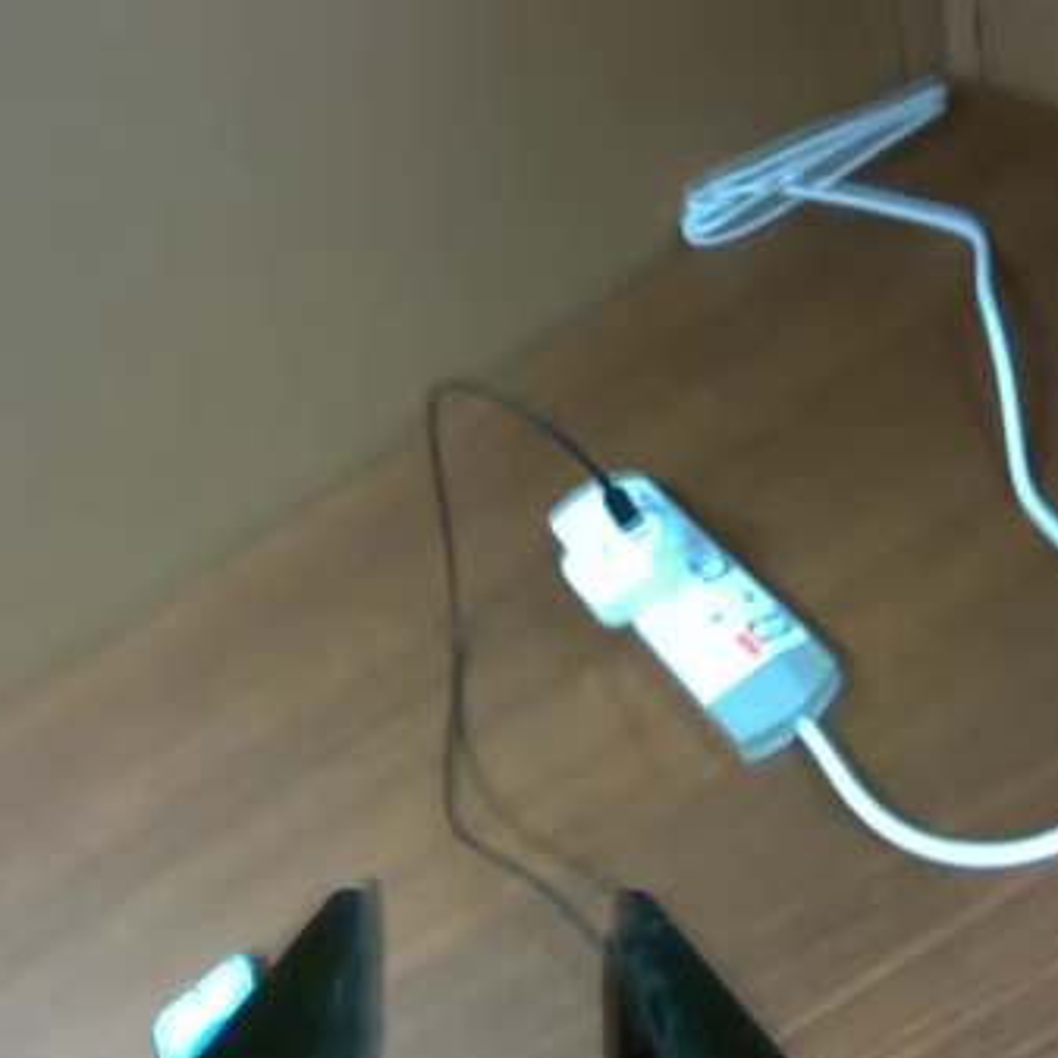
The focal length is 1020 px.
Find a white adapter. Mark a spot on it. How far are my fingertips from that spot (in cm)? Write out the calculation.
Where the fingertips would meet: at (490, 936), depth ≈ 9.5 cm
White adapter: at (660, 582), depth ≈ 55.7 cm
Ahead = object depth - fingertip depth = 55.7 - 9.5 = 46.2 cm
Right of the fingertips ≈ 9.2 cm
Down from the fingertips ≈ -2.4 cm
Straight-line distance = sqrt(ahead^2 + right^2 + down^2) = sqrt(46.2^2 + 9.2^2 + (-2.4)^2) = 47.2 cm
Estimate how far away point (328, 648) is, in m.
0.692
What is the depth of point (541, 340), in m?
0.787
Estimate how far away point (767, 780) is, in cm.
50.3
